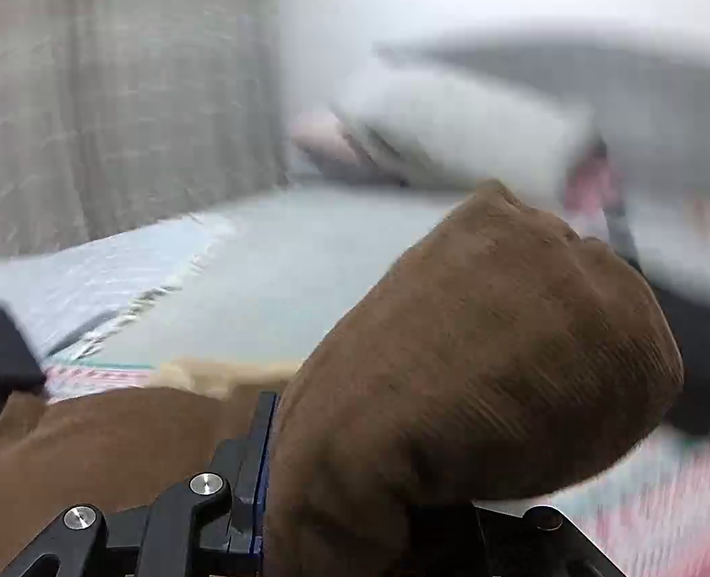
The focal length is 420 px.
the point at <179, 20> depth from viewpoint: 1.984 m
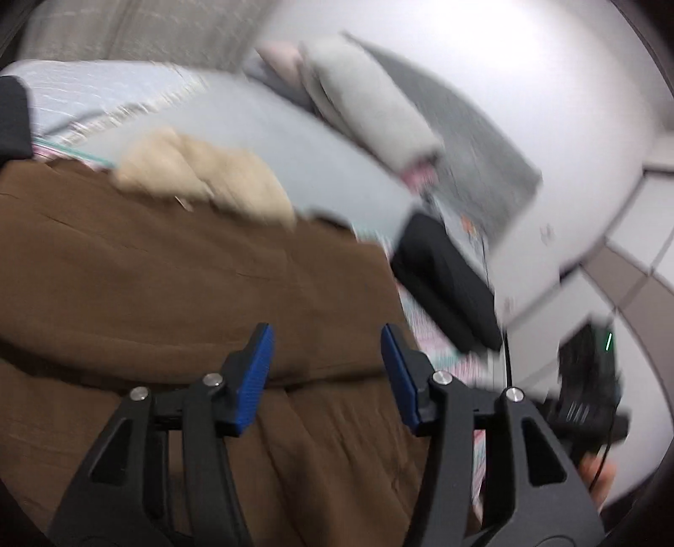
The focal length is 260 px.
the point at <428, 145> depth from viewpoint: 1.216 m
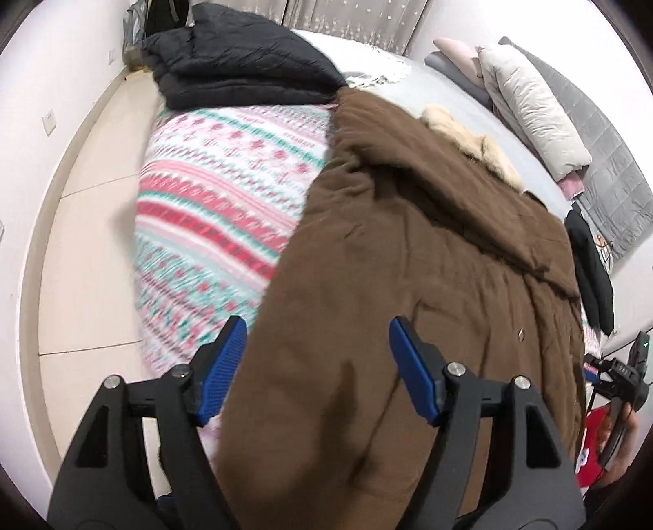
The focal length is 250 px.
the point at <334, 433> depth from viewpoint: 0.107 m
